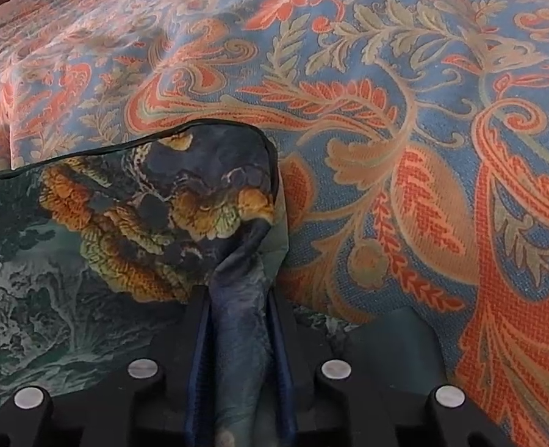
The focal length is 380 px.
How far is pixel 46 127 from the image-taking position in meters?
0.22

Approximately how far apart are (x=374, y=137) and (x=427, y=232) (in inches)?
1.88

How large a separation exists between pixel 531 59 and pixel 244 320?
176mm

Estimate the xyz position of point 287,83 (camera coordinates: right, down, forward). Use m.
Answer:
(0.007, -0.069, 0.178)

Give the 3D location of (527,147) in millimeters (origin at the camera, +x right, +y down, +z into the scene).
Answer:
(92, -25, 112)

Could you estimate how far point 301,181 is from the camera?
143 millimetres

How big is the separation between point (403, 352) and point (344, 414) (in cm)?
3.3

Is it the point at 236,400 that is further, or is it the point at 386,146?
the point at 386,146

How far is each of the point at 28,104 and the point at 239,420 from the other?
0.990 ft

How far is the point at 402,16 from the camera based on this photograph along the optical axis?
19.0 centimetres

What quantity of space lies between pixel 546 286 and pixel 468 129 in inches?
2.62

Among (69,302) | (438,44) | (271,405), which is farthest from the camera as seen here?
(438,44)

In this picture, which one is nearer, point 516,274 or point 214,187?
point 516,274

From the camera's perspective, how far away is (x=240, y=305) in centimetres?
10.5

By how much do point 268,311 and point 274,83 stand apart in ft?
0.40

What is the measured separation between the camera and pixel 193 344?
3.42 inches

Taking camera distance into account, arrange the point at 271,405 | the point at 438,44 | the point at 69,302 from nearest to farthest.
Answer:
the point at 271,405, the point at 69,302, the point at 438,44

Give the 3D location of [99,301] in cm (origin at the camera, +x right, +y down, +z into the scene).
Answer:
(-5.9, 2.7, 11.8)

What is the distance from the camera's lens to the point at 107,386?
69 millimetres

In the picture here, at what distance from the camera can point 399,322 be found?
102mm

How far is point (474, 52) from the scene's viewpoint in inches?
6.17

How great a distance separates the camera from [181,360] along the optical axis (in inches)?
3.20
